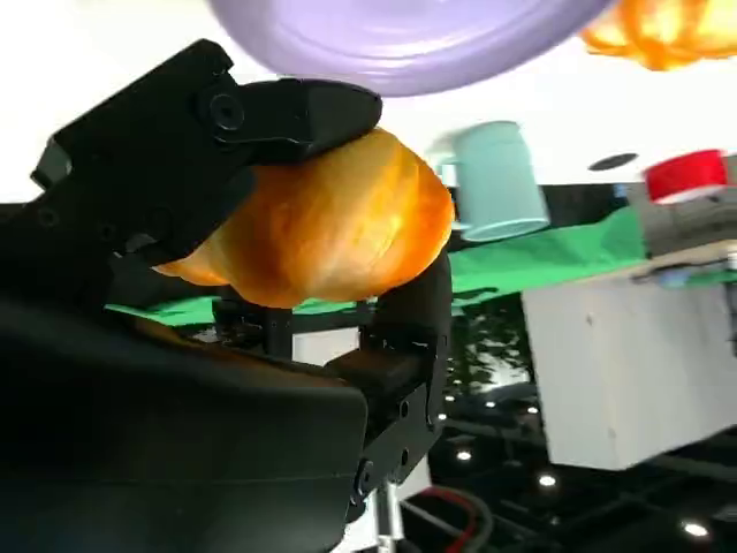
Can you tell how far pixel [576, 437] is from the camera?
Roughly 2.43m.
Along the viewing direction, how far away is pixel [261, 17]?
About 0.22m.
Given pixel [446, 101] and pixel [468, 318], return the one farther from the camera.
Pixel [468, 318], by depth.
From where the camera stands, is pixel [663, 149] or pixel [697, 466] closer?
Pixel [663, 149] is nearer.
